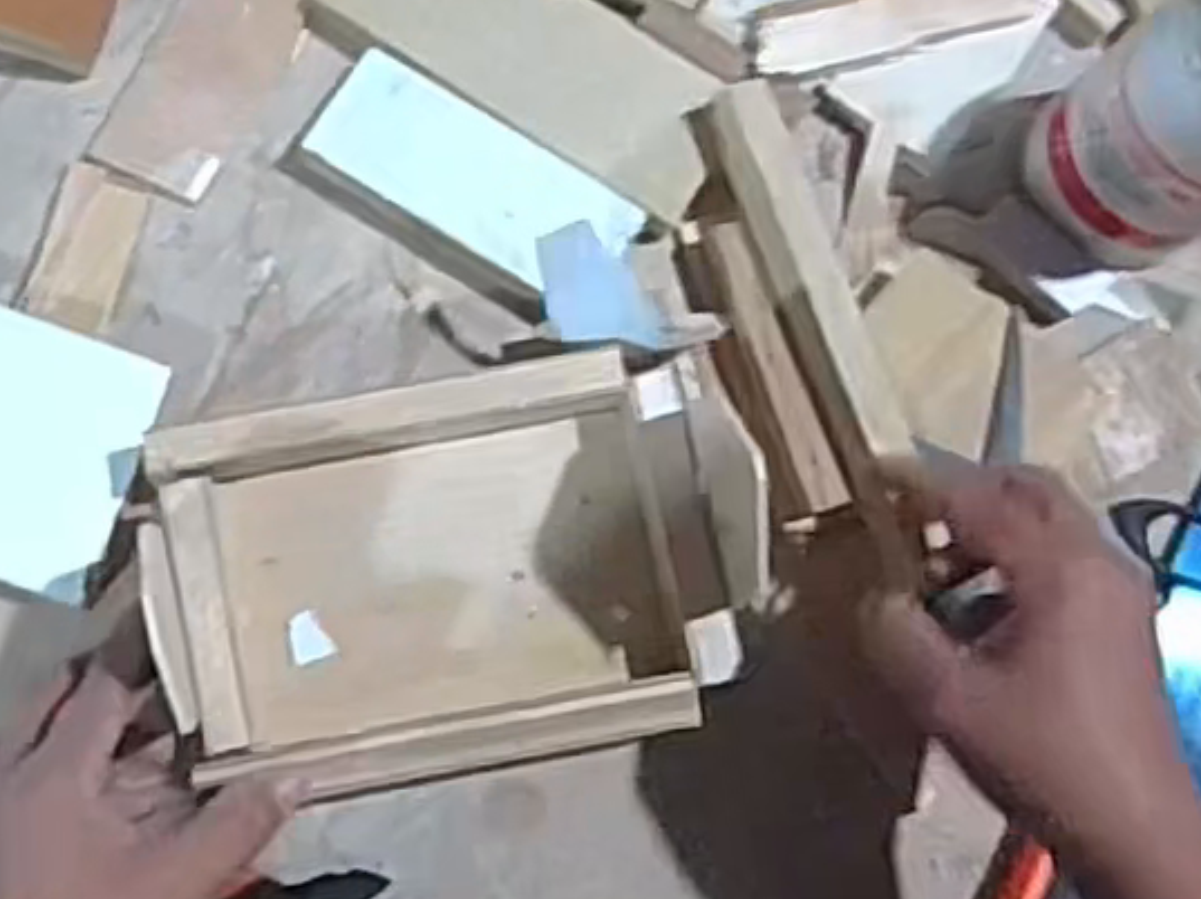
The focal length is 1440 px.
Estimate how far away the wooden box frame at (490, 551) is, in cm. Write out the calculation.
Edges: (146, 632), (768, 519)
Real size ~ 22.8 cm
Size in pixels = sqrt((768 - 146)**2 + (632 - 519)**2) = 632 px
Depth = focal length * real size / size in pixels = 1440 * 22.8 / 632 = 51.9 cm
